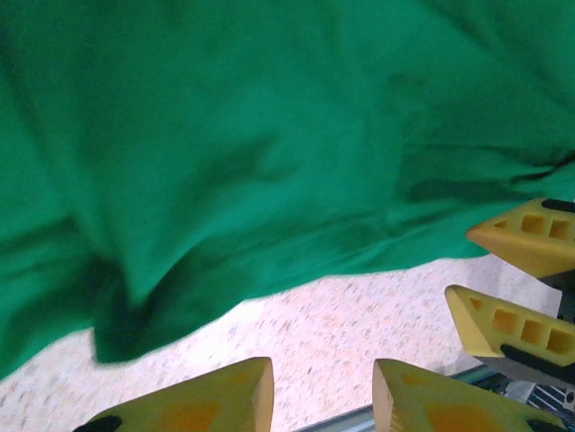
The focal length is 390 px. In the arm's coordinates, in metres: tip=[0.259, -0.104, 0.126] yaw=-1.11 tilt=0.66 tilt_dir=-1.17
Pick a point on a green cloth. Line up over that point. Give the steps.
Green cloth: pixel (208, 156)
Going straight down, the gripper lands at: (183, 233)
Error right in the picture ≈ 0.019 m
Error up in the picture ≈ 0.026 m
Picture right, in the arm's axes = (cos(yaw), sin(yaw)) = (cos(-1.11), sin(-1.11)) = (0.445, -0.896)
Picture up, in the arm's axes = (-sin(yaw), cos(yaw)) = (0.896, 0.445)
Move = error right × picture right + error up × picture up = 0.019 × (0.445, -0.896) + 0.026 × (0.896, 0.445) = (0.032, -0.005) m
New position = tip + move = (0.259, -0.104) + (0.032, -0.005) = (0.291, -0.109) m
Length of the move = √(0.032² + (-0.005)²) = 0.032 m
Lined up before the move (within 0.02 m)? 0.032 ≥ 0.02, so no
